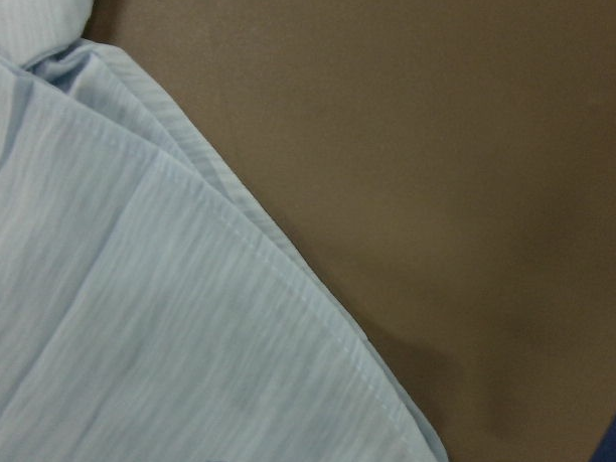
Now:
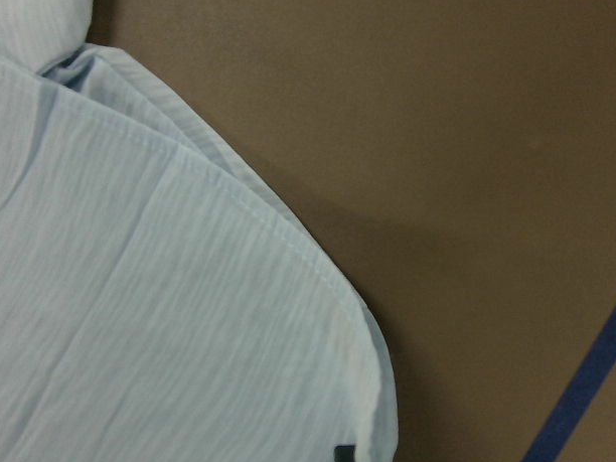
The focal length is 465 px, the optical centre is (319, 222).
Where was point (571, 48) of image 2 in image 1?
[607, 11]
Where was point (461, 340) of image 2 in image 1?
[493, 330]
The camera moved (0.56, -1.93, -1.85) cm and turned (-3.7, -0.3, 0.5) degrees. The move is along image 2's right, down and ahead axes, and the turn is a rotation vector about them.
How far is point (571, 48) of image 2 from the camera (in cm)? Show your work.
Match in image 1: (607, 11)
Lens distortion: small
With the camera's turn undone = (607, 11) rotated by (3.7, 0.3, -0.5) degrees = (618, -30)
Shift in y = -30 - 48 = -78 px
Pixels from centre = -30 - 222 = -252 px
Depth = (focal length × move down - pixels from centre × move ahead) / shift = (465 × (-1.93) - (-252) × (-1.85)) / (-78) = (-897.45 - 466.2) / (-78) = -1363.65 / (-78) = 17.5 cm
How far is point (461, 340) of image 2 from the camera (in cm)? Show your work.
Match in image 1: (493, 330)
Lens distortion: small
With the camera's turn undone = (493, 330) rotated by (3.7, 0.3, -0.5) degrees = (494, 297)
Shift in y = 297 - 340 = -43 px
Pixels from centre = 297 - 222 = 75 px
Depth = (focal length × move down - pixels from centre × move ahead) / shift = (465 × (-1.93) - 75 × (-1.85)) / (-43) = (-897.45 - (-138.75)) / (-43) = -758.7 / (-43) = 17.6 cm
